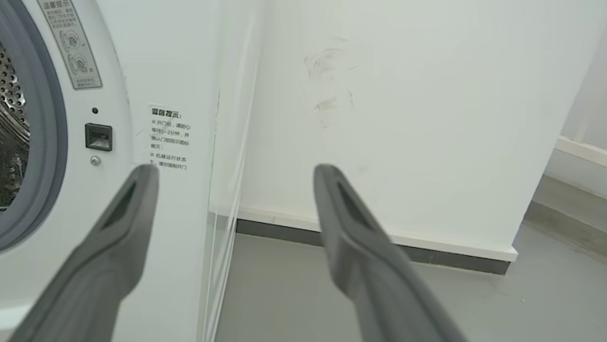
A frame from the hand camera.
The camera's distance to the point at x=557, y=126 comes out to 37 inches.
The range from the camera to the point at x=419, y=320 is 3 inches.
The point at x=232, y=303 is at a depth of 33 inches.
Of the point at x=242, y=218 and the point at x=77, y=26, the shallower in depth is the point at x=77, y=26.
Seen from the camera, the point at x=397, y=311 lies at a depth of 3 inches.
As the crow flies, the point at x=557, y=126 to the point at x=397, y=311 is 40 inches.
